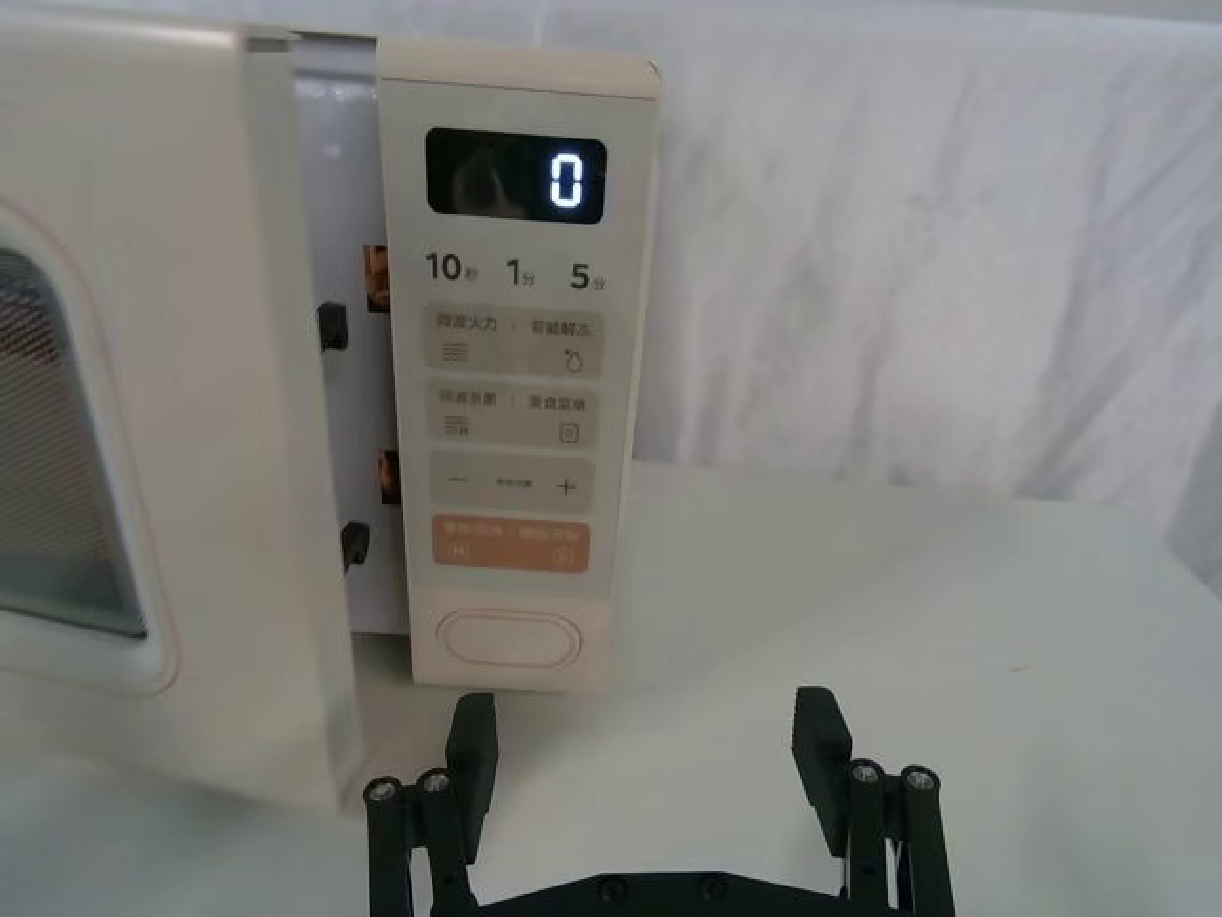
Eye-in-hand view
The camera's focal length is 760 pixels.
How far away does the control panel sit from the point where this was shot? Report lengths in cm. 27.7
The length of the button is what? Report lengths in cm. 6.5
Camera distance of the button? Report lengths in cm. 34.2
